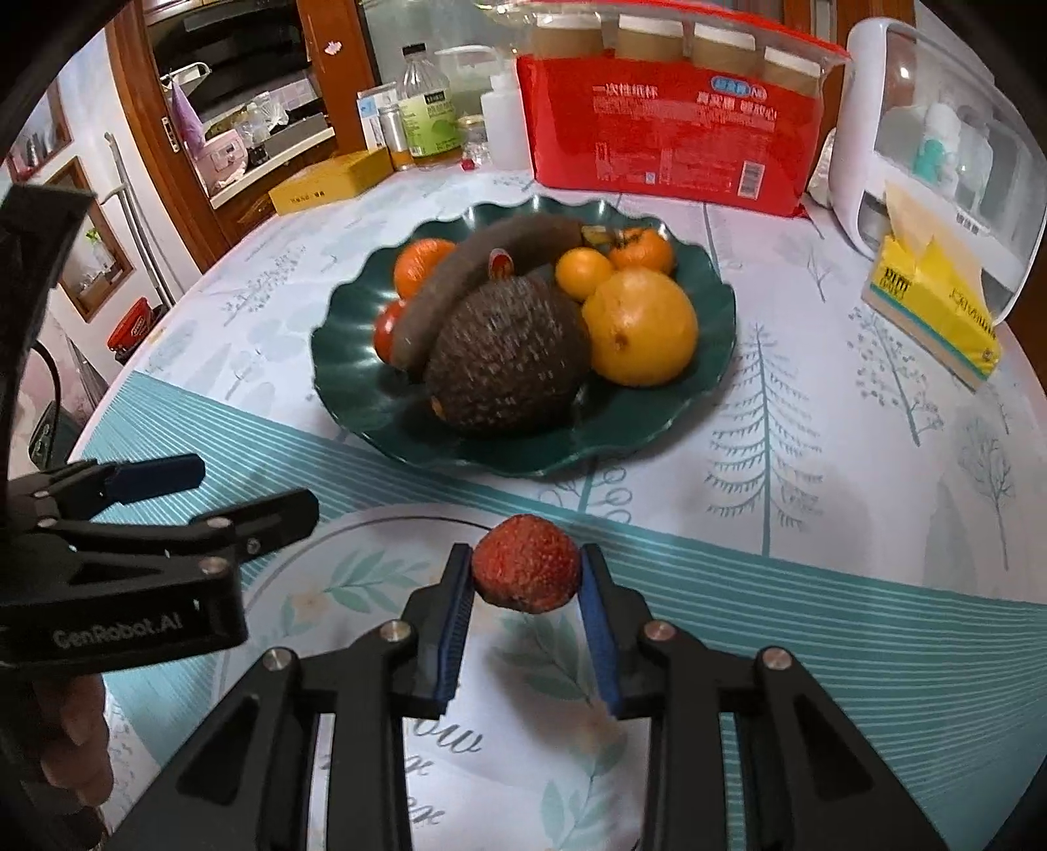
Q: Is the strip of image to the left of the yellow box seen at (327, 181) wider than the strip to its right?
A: no
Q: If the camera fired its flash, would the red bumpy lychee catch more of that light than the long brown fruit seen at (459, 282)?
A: yes
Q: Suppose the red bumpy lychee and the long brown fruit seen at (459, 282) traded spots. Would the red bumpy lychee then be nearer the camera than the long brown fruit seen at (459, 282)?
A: no
